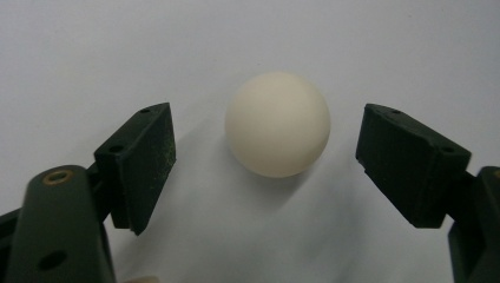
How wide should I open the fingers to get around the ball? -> Approximately 1.4 inches
